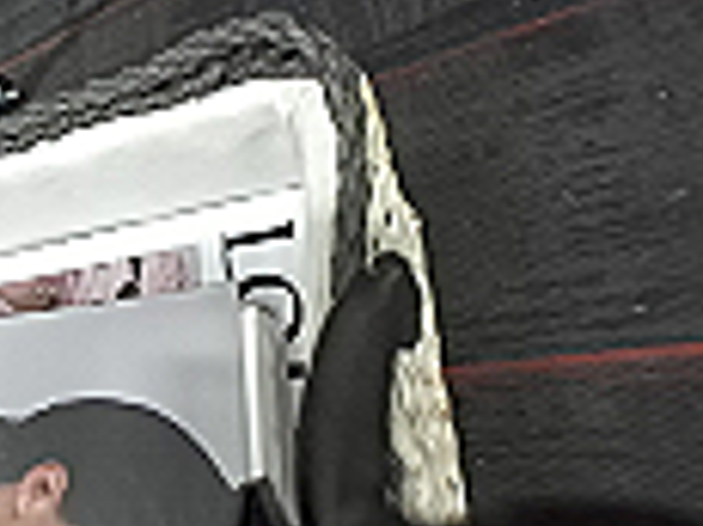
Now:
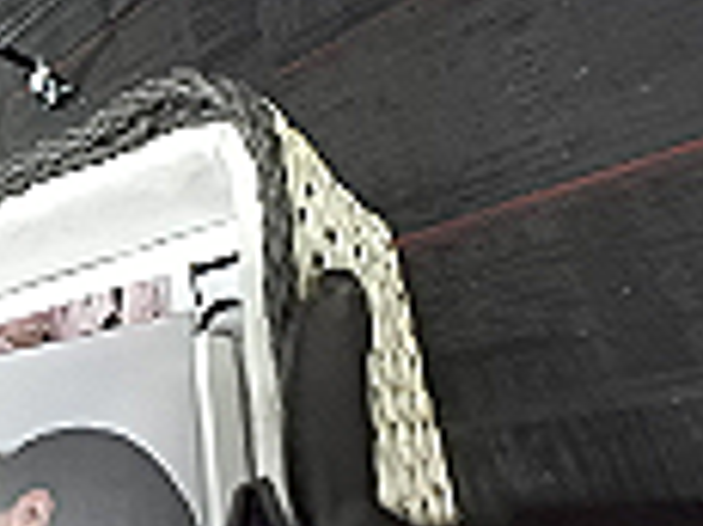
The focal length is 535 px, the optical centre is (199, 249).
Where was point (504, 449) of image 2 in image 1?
out of view
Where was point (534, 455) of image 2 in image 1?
out of view
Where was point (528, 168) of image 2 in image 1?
[582, 316]
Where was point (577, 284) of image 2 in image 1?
[635, 500]
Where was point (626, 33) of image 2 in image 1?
out of view
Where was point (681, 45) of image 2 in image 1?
out of view
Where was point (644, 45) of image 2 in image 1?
out of view
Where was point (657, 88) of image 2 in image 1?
out of view
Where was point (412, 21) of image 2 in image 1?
[445, 82]
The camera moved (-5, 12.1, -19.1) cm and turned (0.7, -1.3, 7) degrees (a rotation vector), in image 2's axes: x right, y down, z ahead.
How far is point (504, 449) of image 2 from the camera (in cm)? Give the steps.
Match in image 1: out of view, so can't triangulate
Depth by eye ~ 62.0 cm
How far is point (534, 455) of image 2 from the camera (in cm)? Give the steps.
Match in image 1: out of view, so can't triangulate
Depth by eye ~ 60.2 cm
